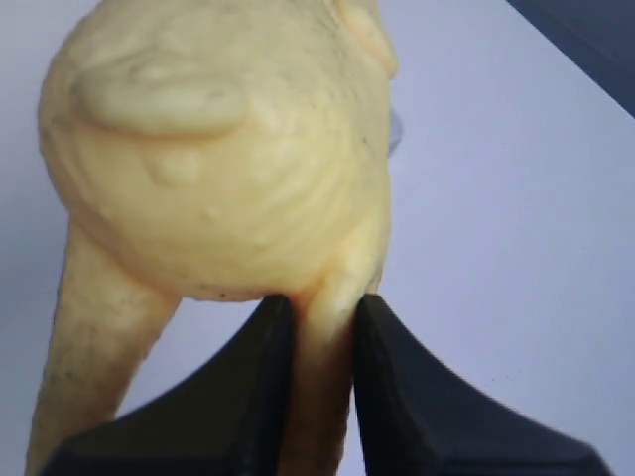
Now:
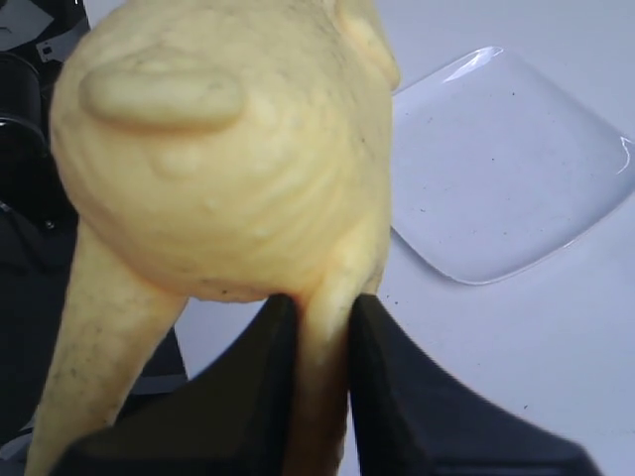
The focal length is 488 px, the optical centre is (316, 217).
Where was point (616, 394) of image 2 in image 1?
hidden
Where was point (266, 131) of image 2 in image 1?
moved
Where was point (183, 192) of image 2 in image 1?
moved
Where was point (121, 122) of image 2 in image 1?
moved
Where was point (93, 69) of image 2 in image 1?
moved
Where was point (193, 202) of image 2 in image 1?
moved
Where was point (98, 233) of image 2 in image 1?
moved
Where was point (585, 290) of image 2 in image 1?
hidden
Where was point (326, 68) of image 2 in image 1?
moved
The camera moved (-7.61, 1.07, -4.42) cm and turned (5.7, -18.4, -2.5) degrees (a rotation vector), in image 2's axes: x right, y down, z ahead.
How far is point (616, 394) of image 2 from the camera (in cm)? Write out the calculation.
Same point in image 1: hidden, so can't triangulate
Depth by eye ≈ 38.7 cm
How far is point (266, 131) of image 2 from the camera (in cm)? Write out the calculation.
Same point in image 1: it moved, so can't triangulate
Depth by eye ≈ 9.7 cm
